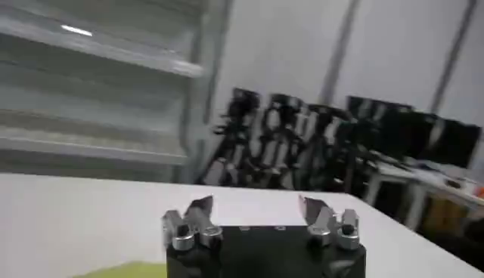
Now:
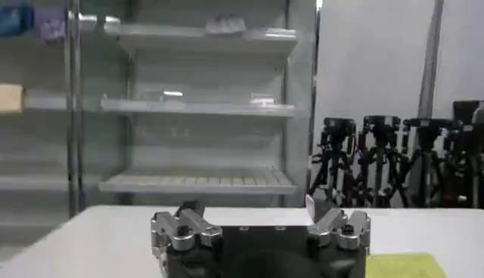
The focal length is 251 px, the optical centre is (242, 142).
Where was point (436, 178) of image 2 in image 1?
[324, 162]
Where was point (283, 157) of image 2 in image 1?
[184, 123]
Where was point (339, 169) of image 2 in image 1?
[239, 144]
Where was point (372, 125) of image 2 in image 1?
[279, 105]
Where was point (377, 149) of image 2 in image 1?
[279, 129]
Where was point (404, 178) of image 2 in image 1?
[297, 159]
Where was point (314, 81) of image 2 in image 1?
[223, 42]
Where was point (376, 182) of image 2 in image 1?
[272, 160]
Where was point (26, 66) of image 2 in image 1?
out of view
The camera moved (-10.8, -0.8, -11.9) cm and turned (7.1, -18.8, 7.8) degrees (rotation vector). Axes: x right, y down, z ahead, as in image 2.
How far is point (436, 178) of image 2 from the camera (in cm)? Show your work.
Same point in image 1: (324, 162)
Lens distortion: small
Corrected for the turn = (324, 162) rotated by (-7.1, 18.8, -7.8) degrees = (438, 181)
Parallax in y = 181 - 178 = 3 px, too small to triangulate
Estimated depth ≈ 131.9 cm
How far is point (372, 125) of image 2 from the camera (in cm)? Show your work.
Same point in image 1: (279, 105)
Lens distortion: small
Corrected for the turn = (279, 105) rotated by (-7.1, 18.8, -7.8) degrees = (366, 123)
Parallax in x = 366 - 372 = -6 px, too small to triangulate
Estimated depth ≈ 138.9 cm
